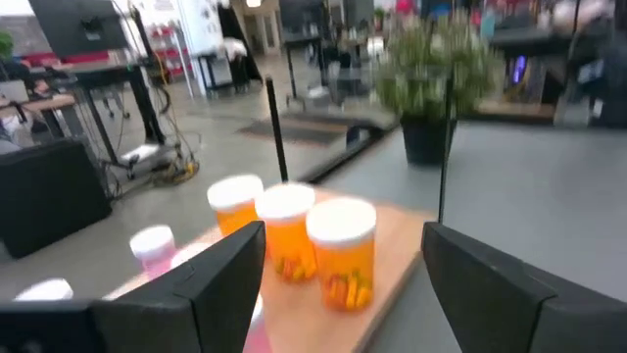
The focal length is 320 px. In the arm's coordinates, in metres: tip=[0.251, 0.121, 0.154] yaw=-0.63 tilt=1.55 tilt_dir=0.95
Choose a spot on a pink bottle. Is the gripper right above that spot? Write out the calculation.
Pink bottle: at (153, 246)
Going straight down, the gripper lands: below the image
Error right in the image ≈ -0.123 m
Error up in the image ≈ 0.081 m
Image right, in the arm's axes = (cos(yaw), sin(yaw)) = (cos(-0.63), sin(-0.63)) = (0.808, -0.589)
Image up, in the arm's axes = (-sin(yaw), cos(yaw)) = (0.589, 0.808)
Move = error right × image right + error up × image up = -0.123 × (0.808, -0.589) + 0.081 × (0.589, 0.808) = (-0.052, 0.138) m
New position = tip + move = (0.251, 0.121) + (-0.052, 0.138) = (0.199, 0.259) m
Distance to move = √((-0.052)² + 0.138²) = 0.147 m
Lined up (within 0.02 m)? 0.147 ≥ 0.02, so no
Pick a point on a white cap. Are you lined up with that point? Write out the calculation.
White cap: at (343, 217)
Going straight down, the gripper lands: below the image
Error right in the image ≈ 0.003 m
Error up in the image ≈ 0.086 m
Image right, in the arm's axes = (cos(yaw), sin(yaw)) = (cos(-0.63), sin(-0.63)) = (0.808, -0.589)
Image up, in the arm's axes = (-sin(yaw), cos(yaw)) = (0.589, 0.808)
Move = error right × image right + error up × image up = 0.003 × (0.808, -0.589) + 0.086 × (0.589, 0.808) = (0.053, 0.068) m
New position = tip + move = (0.251, 0.121) + (0.053, 0.068) = (0.304, 0.189) m
Distance to move = √(0.053² + 0.068²) = 0.086 m
Lined up (within 0.02 m)? 0.086 ≥ 0.02, so no
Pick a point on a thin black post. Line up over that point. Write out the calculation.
Thin black post: at (279, 147)
Going straight down, the gripper lands: below the image
Error right in the image ≈ -0.062 m
Error up in the image ≈ 0.291 m
Image right, in the arm's axes = (cos(yaw), sin(yaw)) = (cos(-0.63), sin(-0.63)) = (0.808, -0.589)
Image up, in the arm's axes = (-sin(yaw), cos(yaw)) = (0.589, 0.808)
Move = error right × image right + error up × image up = -0.062 × (0.808, -0.589) + 0.291 × (0.589, 0.808) = (0.121, 0.272) m
New position = tip + move = (0.251, 0.121) + (0.121, 0.272) = (0.372, 0.393) m
Distance to move = √(0.121² + 0.272²) = 0.298 m
Lined up before moving (within 0.02 m)? 0.298 ≥ 0.02, so no
